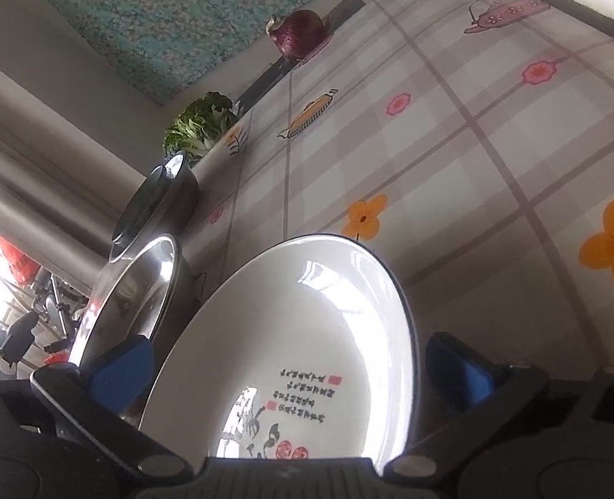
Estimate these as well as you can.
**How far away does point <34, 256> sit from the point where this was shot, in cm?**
159.7 cm

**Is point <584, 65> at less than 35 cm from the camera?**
Yes

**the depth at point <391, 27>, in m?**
0.376 m

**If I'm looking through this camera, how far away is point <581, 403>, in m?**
0.066 m

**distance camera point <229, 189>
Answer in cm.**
44.3 cm

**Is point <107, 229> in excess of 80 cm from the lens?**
Yes

